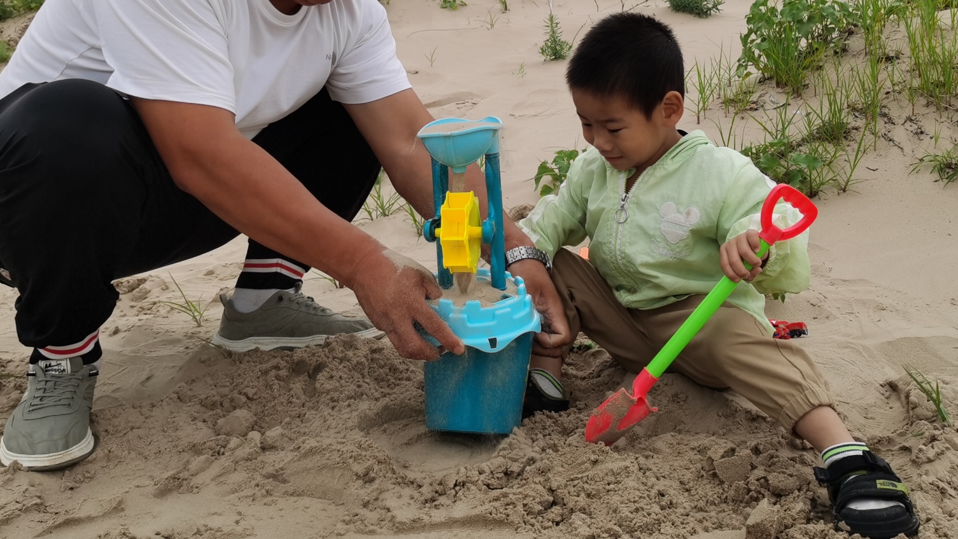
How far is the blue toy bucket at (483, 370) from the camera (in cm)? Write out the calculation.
Edges: (516, 278), (485, 434)
True size ~ 32.6 cm
Size in the image = sqrt((516 - 485)**2 + (434 - 278)**2) = 159 px
Focal length ~ 1030 px
Depth = focal length * true size / size in the image = 1030 * 32.6 / 159 = 211.2 cm
